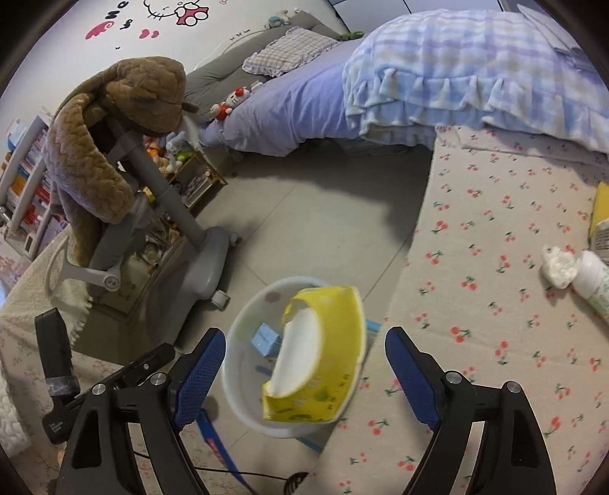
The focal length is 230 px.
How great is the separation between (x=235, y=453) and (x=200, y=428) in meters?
0.127

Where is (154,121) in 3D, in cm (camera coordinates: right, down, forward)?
(-45.5, -43.9, 49.0)

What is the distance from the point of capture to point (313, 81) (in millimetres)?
511

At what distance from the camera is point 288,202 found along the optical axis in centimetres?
94.7

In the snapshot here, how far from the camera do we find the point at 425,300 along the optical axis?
183 mm

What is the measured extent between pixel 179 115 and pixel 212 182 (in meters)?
0.930

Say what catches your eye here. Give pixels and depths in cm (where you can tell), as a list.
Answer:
- yellow tissue box (320, 358)
- cherry-print table (476, 305): 15.6 cm
- white bin (244, 335): 30.5 cm

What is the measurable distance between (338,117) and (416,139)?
21.7cm

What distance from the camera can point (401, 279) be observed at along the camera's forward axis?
20.6 centimetres

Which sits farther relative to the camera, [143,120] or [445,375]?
[143,120]

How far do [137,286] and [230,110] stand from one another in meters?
1.247

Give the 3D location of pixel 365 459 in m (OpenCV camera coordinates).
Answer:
(0.047, 0.153, 0.137)

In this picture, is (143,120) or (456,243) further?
(143,120)

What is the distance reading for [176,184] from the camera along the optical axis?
54.26 inches

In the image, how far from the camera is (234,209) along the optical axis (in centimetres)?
119.6

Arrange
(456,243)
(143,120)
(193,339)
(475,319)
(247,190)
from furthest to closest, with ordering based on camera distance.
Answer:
1. (247,190)
2. (193,339)
3. (143,120)
4. (456,243)
5. (475,319)

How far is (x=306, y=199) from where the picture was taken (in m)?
0.890

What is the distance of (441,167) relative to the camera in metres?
0.241
